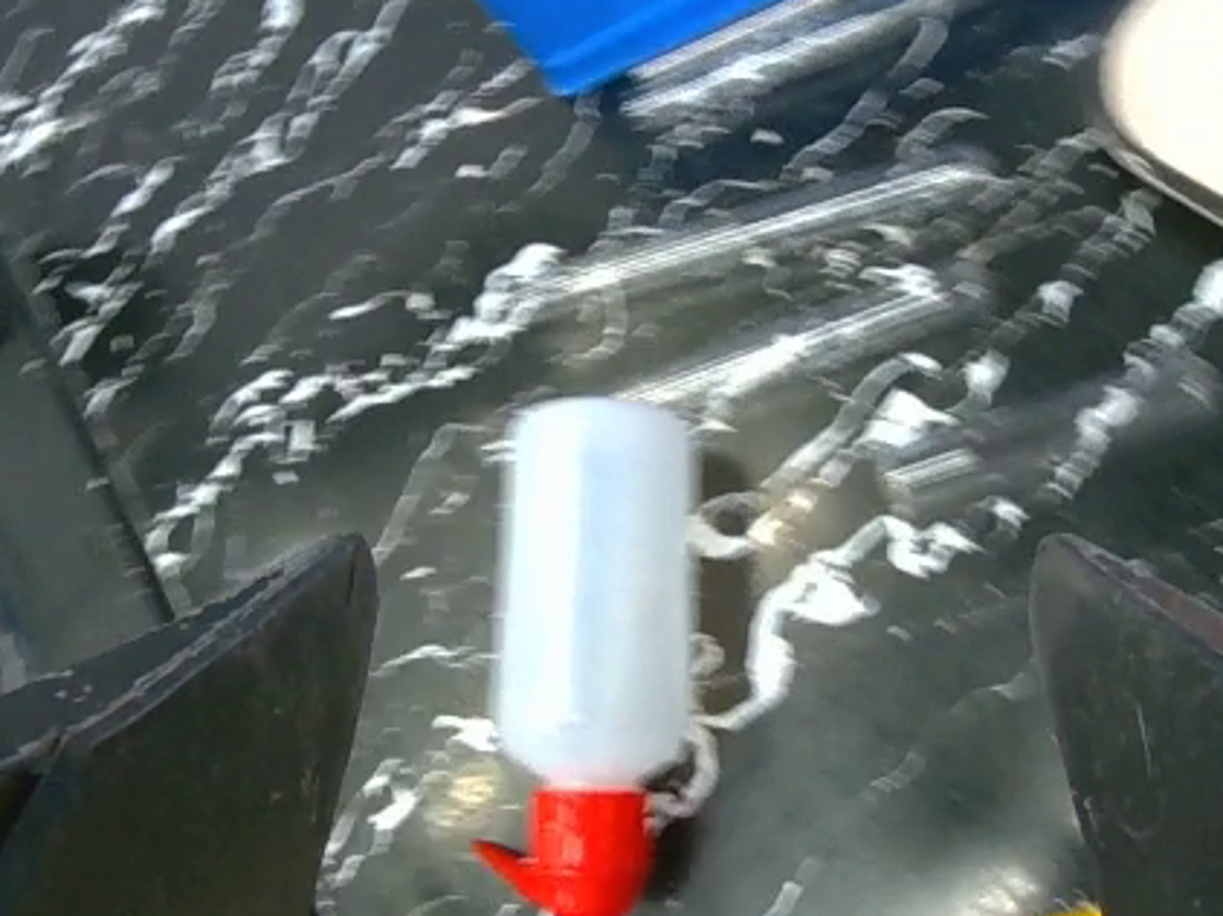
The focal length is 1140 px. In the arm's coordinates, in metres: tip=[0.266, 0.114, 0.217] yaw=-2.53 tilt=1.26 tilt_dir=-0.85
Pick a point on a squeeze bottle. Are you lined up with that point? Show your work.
Squeeze bottle: pixel (595, 592)
Where the gripper would land if lowered vertically: (933, 722)
Offset right in the picture ≈ -0.087 m
Offset up in the picture ≈ 0.035 m
Picture right, in the arm's axes = (cos(yaw), sin(yaw)) = (cos(-2.53), sin(-2.53)) = (-0.819, -0.574)
Picture up, in the arm's axes = (-sin(yaw), cos(yaw)) = (0.574, -0.819)
Move = offset right × picture right + offset up × picture up = -0.087 × (-0.819, -0.574) + 0.035 × (0.574, -0.819) = (0.091, 0.021) m
Target = tip + move = (0.266, 0.114) + (0.091, 0.021) = (0.357, 0.135) m
Distance to move = √(0.091² + 0.021²) = 0.093 m
Lined up (within 0.02 m)? 0.093 ≥ 0.02, so no
